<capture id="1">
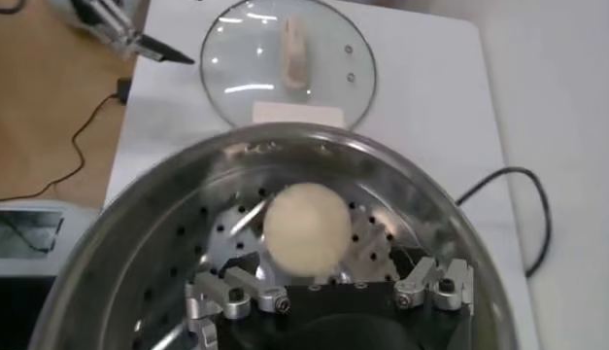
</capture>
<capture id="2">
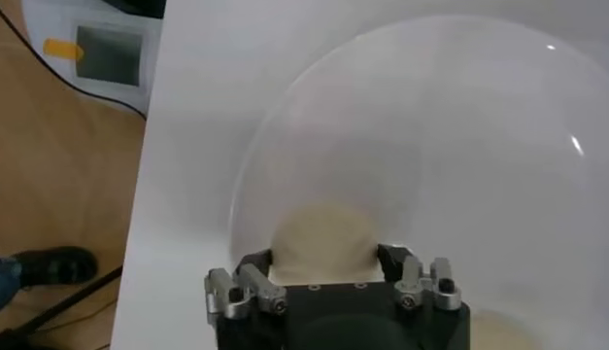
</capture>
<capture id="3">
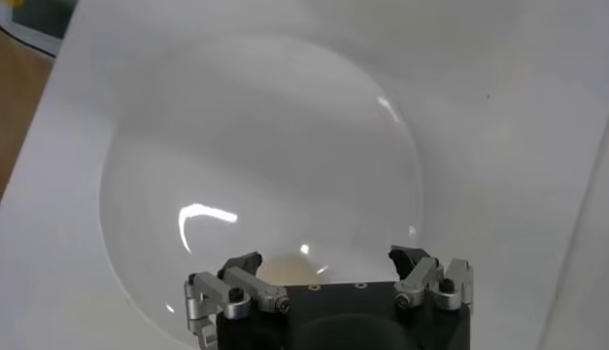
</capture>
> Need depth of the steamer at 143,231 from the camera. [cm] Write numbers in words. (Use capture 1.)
twenty-five centimetres
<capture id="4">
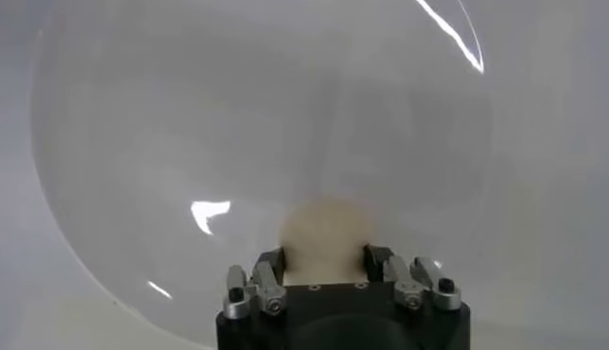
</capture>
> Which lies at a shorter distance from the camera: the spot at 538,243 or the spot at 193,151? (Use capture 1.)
the spot at 193,151
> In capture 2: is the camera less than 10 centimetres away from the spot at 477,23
nope
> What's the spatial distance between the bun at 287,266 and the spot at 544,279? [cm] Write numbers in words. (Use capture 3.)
thirty centimetres
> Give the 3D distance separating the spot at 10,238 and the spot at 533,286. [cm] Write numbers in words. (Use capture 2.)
one hundred thirty-eight centimetres
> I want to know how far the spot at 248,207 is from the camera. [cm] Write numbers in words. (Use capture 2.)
twenty-four centimetres
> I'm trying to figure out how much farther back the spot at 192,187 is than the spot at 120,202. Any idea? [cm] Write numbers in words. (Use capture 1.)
six centimetres
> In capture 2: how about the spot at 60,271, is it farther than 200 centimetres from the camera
nope
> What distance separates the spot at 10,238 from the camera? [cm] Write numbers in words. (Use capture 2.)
one hundred three centimetres
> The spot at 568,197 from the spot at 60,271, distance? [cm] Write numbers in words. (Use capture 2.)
one hundred twenty-three centimetres
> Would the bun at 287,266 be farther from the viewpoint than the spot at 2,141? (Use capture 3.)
nope
